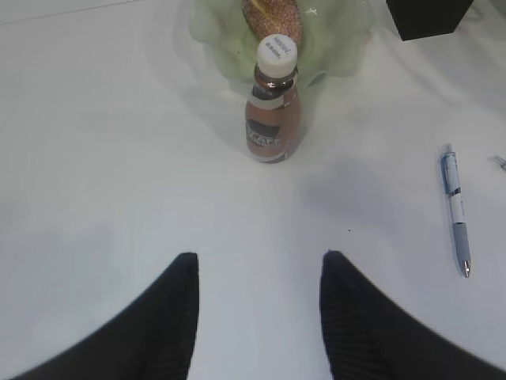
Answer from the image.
What gripper opening do I need for the coffee bottle at (x=273, y=107)?
Answer: 4.5 cm.
How far away from the viewer does the coffee bottle at (x=273, y=107) sit?
Answer: 35.2 cm.
How much distance lies between the coffee bottle at (x=273, y=107) and the pen at (x=451, y=173), point to point?
Answer: 22.5 cm.
